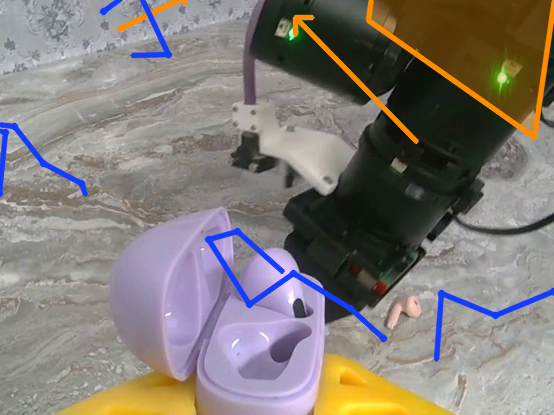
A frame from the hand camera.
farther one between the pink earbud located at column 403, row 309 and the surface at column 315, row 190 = pink earbud located at column 403, row 309
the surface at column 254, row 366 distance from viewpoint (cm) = 7.9
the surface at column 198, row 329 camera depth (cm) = 8.0
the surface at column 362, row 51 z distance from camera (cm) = 18.8
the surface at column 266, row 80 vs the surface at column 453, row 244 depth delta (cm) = 14.9
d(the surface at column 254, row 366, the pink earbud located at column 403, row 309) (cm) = 27.7
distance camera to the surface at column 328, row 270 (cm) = 23.8
